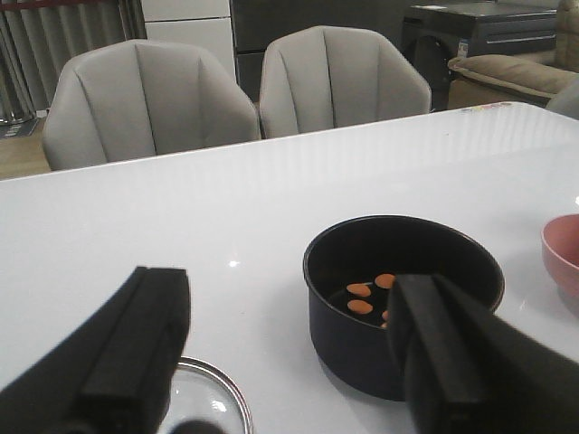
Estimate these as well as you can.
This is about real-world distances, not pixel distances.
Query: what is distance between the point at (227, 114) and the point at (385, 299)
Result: 75 cm.
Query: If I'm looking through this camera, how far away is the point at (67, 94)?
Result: 100 cm.
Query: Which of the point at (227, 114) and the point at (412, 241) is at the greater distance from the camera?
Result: The point at (227, 114).
